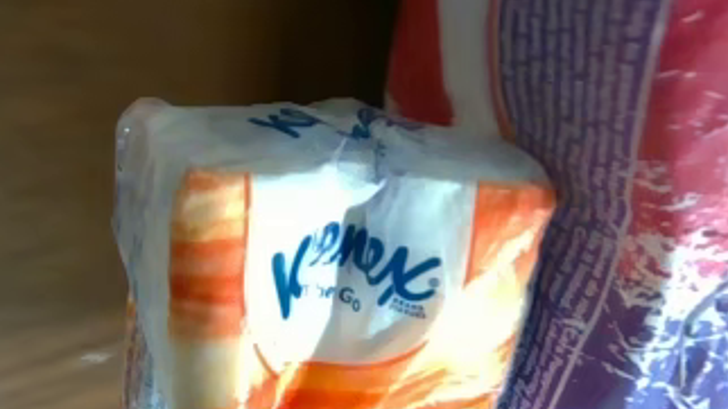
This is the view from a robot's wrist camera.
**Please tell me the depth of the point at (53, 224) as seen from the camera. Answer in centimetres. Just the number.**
12.2

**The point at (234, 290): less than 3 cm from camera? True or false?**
False

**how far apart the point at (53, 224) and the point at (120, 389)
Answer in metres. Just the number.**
0.039

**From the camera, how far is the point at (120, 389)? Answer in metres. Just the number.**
0.141

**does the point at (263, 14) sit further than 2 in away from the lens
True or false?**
True

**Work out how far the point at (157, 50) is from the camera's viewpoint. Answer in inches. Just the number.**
4.6

